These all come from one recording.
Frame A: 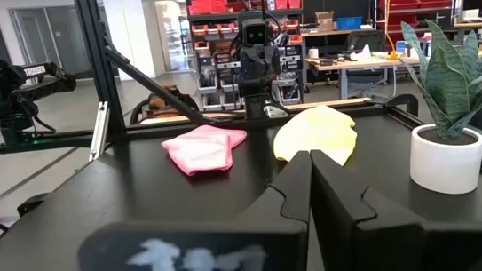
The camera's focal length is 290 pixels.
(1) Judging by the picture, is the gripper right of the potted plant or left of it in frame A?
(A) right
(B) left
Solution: B
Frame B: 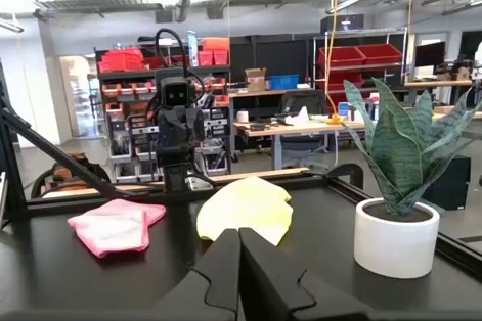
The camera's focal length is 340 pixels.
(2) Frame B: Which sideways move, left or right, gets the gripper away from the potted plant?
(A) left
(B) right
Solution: A
